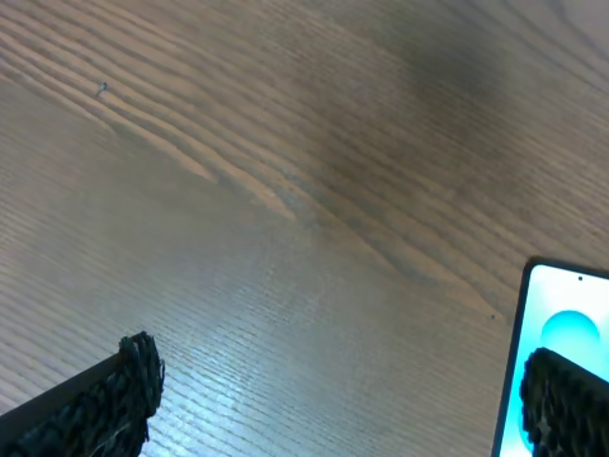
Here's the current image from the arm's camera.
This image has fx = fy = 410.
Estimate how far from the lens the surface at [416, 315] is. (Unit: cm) 27.6 centimeters
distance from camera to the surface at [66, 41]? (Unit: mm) 298 millimeters
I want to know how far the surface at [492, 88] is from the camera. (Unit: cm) 29.3 centimeters
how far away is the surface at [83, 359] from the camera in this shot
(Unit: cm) 27.6 centimeters
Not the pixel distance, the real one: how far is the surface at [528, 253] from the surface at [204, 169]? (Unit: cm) 23.4 centimeters
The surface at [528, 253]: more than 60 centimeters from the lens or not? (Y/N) N
